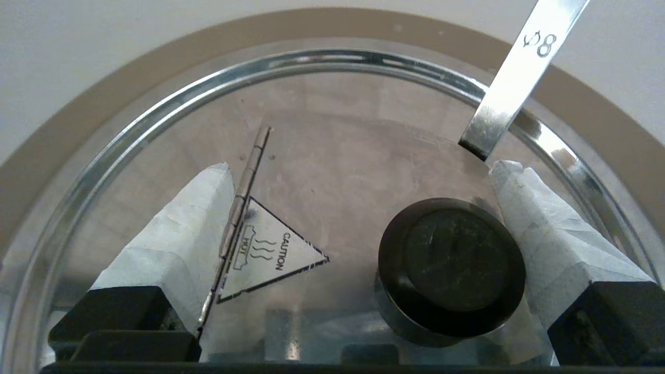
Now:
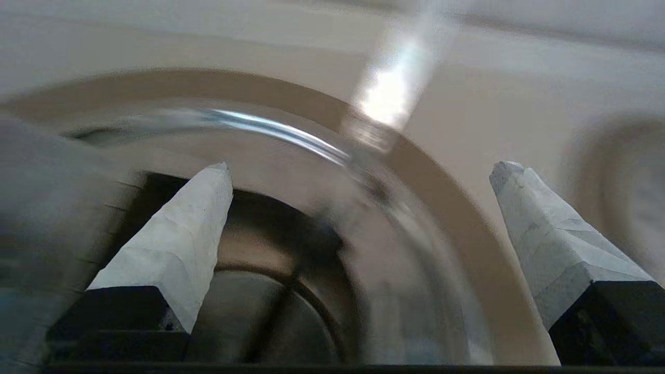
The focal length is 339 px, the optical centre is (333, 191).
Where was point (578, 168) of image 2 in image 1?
out of view
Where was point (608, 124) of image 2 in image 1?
out of view
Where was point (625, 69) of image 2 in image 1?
out of view
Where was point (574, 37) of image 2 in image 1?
out of view
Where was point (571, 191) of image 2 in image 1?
out of view
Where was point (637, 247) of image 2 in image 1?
out of view
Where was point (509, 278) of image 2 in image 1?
out of view
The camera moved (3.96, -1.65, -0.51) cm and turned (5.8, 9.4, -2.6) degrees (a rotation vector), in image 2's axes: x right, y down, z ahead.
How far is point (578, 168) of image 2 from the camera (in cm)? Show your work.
In image 1: out of view, so can't triangulate
Depth by eye: about 22.6 cm
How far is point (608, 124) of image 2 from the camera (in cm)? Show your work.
In image 1: out of view, so can't triangulate
Depth by eye: about 25.6 cm
